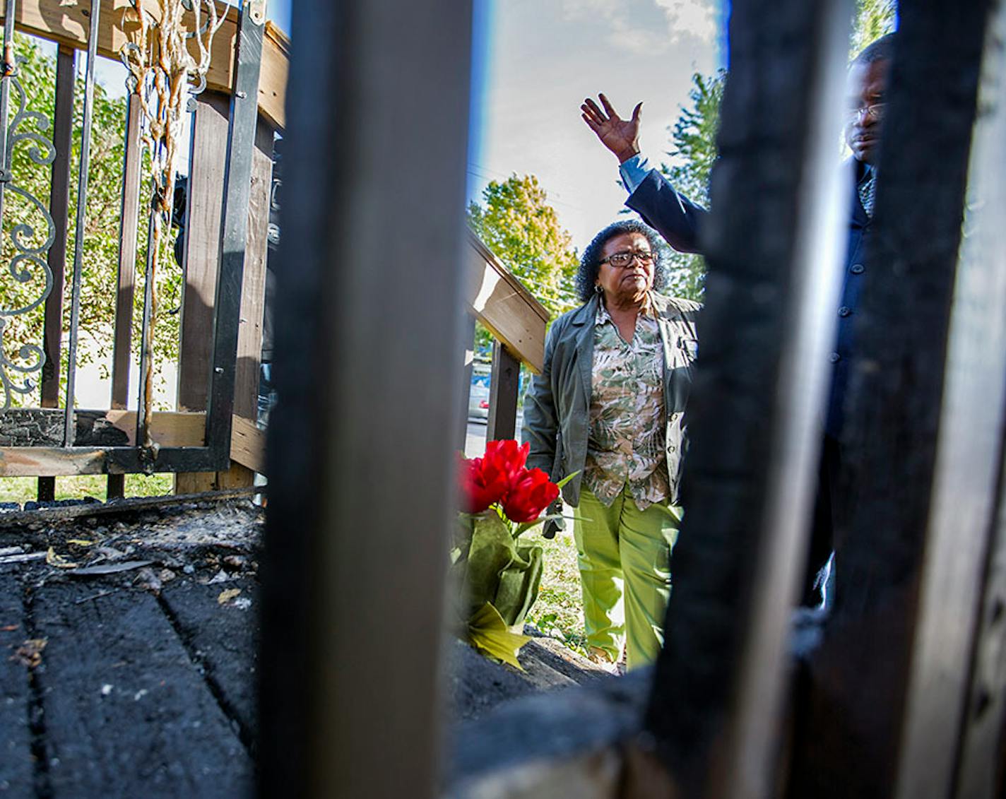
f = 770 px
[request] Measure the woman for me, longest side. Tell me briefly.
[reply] 1.34 meters, roughly.
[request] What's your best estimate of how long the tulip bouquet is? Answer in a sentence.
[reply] I'd say 0.35 meters.
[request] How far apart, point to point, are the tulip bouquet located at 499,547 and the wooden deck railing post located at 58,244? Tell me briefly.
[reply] About 1.20 meters.
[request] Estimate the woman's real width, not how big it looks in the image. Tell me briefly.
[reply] Around 0.48 meters, I'd say.
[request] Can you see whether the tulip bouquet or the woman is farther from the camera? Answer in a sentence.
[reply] My answer is the woman.
